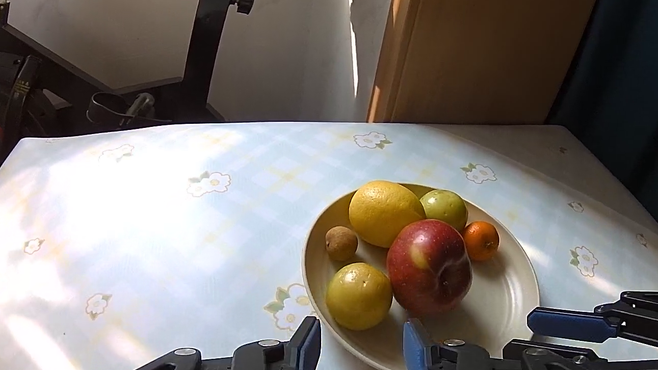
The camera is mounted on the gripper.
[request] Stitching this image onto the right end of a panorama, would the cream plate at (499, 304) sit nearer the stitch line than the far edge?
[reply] no
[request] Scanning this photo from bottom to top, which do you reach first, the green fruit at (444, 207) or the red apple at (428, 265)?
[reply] the red apple
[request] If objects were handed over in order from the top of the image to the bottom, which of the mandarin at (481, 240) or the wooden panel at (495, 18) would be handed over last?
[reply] the mandarin
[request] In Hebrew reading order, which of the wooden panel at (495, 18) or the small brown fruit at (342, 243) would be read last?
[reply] the small brown fruit
